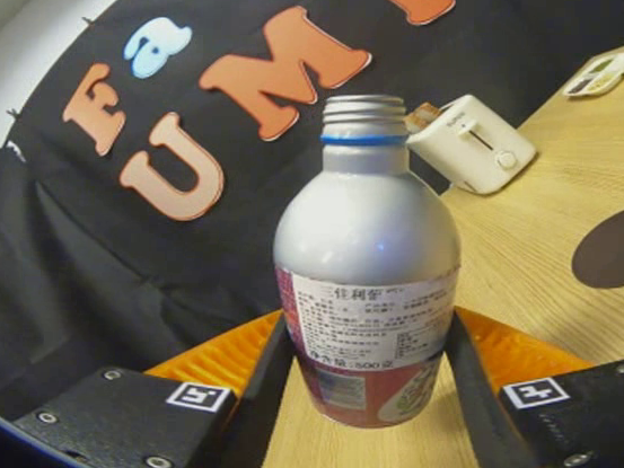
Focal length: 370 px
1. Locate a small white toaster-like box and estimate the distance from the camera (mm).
474,144, 554 mm
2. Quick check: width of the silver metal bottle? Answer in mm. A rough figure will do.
approximately 58 mm
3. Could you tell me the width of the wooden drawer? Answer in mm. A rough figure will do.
I can't find the wooden drawer in this picture.
